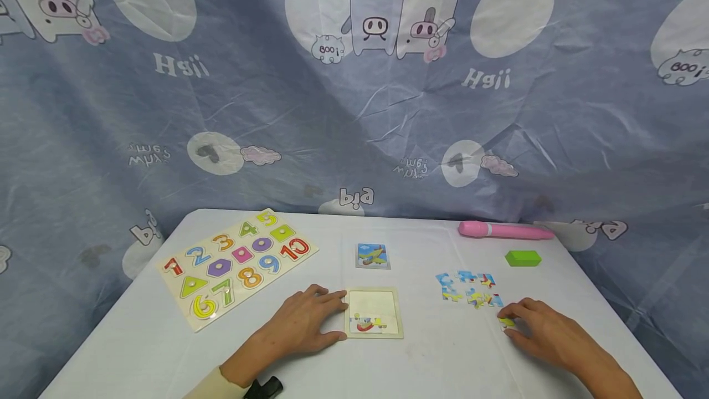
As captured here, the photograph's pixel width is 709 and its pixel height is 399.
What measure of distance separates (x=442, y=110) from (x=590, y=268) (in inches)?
22.55

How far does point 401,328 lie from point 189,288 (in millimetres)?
440

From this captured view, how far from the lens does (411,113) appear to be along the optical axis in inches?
21.49

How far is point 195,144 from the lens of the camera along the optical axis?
61.0cm

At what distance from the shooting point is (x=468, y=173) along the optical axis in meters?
0.664

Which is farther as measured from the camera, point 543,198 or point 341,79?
point 543,198

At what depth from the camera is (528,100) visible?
0.536 meters

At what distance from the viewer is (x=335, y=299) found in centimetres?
48.4

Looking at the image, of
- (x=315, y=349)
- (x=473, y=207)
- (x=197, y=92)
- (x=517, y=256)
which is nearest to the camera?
(x=315, y=349)

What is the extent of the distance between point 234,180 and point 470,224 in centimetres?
62.6

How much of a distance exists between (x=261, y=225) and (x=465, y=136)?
0.568 metres

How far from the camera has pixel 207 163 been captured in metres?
0.653

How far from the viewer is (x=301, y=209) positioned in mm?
758

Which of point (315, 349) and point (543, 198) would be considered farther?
point (543, 198)

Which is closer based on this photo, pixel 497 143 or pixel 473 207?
pixel 497 143

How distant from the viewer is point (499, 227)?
67.1cm

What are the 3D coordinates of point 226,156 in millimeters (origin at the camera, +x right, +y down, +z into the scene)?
(-294, -117, 637)

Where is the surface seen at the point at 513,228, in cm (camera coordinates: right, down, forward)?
(42.8, 8.2, 67.6)

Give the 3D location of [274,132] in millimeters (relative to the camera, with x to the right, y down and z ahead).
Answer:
(-164, -167, 588)

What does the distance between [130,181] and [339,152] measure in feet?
1.569

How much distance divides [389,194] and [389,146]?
194 millimetres

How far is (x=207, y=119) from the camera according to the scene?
572mm

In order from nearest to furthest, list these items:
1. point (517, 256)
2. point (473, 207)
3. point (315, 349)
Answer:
point (315, 349)
point (517, 256)
point (473, 207)
